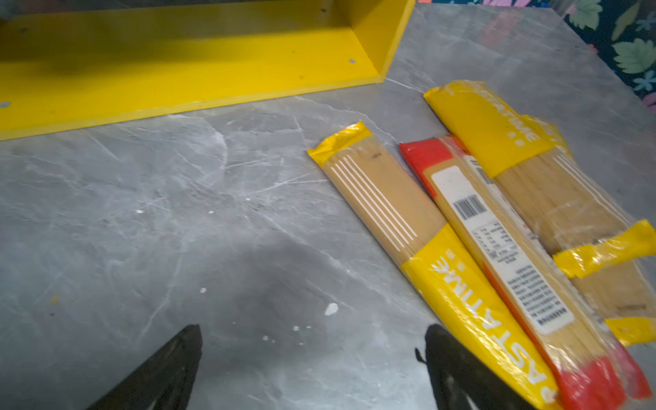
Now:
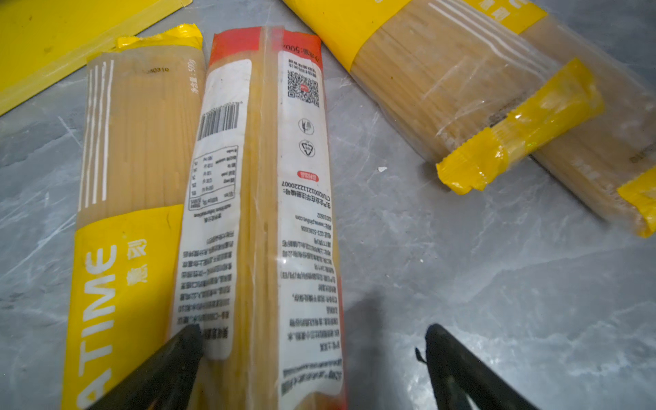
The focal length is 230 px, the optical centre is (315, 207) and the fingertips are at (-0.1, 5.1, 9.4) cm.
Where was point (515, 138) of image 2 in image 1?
[607, 255]
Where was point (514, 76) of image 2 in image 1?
[608, 219]
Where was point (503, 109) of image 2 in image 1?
[602, 237]
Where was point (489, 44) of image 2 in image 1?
[593, 195]
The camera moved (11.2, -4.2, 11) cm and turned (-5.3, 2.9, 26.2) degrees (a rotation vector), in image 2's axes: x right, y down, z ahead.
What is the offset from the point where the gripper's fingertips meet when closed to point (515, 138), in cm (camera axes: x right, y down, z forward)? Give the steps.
Same point in image 1: (607, 255)
Lens distortion: small, but non-square pixels can throw off triangulation
Estimated depth ≈ 12.3 cm
Right of the camera ≈ 10.8 cm
Down from the camera ≈ -3.5 cm
From the fingertips = (right, down, depth) - fingertips = (10.8, -3.5, 12.3) - (-0.1, 5.1, 9.4) = (10.9, -8.6, 2.9) cm
Would closing now pinch that exact spot? no
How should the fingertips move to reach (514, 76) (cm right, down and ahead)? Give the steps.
Same point in image 1: (608, 219)
Lens distortion: small, but non-square pixels can throw off triangulation
Estimated depth ≈ 12.8 cm
Right of the camera ≈ 11.2 cm
Down from the camera ≈ -6.9 cm
From the fingertips = (right, down, depth) - fingertips = (11.2, -6.9, 12.8) - (-0.1, 5.1, 9.4) = (11.3, -12.0, 3.4) cm
Would closing now pinch that exact spot? no
